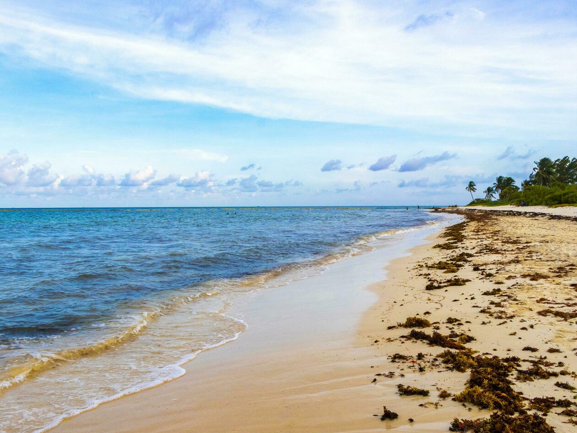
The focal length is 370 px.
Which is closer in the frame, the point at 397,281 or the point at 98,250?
the point at 397,281

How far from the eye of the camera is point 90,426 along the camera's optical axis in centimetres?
506

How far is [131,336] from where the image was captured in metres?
8.93

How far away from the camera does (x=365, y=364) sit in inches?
253

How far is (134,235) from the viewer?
113 ft

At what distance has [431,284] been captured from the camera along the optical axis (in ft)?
40.1

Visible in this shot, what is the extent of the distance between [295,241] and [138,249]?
12.3m

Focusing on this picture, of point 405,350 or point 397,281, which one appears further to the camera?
point 397,281

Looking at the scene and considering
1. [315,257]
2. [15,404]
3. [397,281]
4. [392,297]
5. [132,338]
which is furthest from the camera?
[315,257]

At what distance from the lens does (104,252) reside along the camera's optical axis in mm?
22414

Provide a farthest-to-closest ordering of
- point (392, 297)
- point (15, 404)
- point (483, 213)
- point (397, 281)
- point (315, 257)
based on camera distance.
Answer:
point (483, 213) > point (315, 257) > point (397, 281) > point (392, 297) > point (15, 404)

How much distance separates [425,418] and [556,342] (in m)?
3.45

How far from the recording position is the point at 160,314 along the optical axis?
10882 millimetres

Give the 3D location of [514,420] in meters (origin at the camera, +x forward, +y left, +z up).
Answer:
(4.16, -2.50, -2.26)

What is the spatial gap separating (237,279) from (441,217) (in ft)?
220

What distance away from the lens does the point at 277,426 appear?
4.70 m

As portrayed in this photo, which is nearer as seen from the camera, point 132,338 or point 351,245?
point 132,338

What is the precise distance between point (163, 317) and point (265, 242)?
1826 centimetres

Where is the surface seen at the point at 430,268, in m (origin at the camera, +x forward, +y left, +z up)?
(15.58, -5.90, -2.17)

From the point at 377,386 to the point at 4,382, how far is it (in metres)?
6.52

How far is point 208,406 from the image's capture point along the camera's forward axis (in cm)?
538

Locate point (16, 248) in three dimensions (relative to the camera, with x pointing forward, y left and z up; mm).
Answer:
(23632, 17785, -2137)

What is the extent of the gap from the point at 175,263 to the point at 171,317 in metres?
8.86
